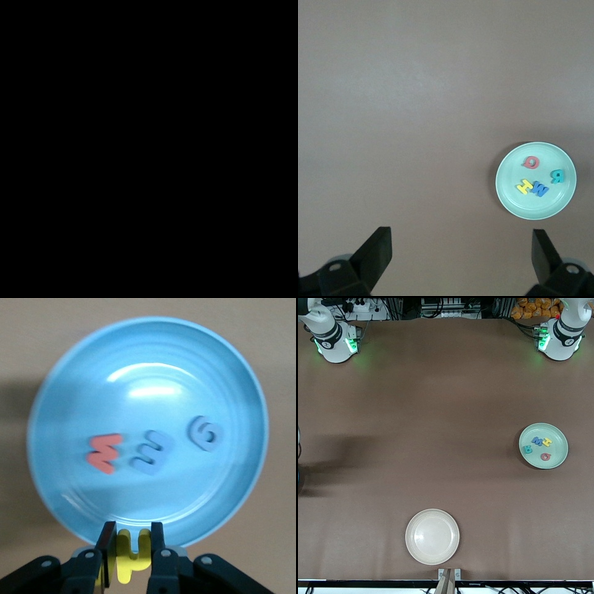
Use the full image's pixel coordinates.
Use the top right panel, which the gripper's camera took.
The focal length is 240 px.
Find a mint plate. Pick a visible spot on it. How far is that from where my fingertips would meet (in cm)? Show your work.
Where the fingertips would meet: pixel (462, 241), depth ≈ 16.4 cm
Mint plate: pixel (536, 179), depth ≈ 60.7 cm
Ahead = object depth - fingertip depth = 60.7 - 16.4 = 44.3 cm
Right of the fingertips ≈ 16.0 cm
Down from the fingertips ≈ 1.2 cm
Total distance = √(ahead² + right² + down²) = √(44.3² + 16.0² + 1.2²) = 47.1 cm
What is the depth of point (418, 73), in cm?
56.5
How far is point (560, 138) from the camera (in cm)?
59.4
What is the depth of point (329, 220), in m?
0.63
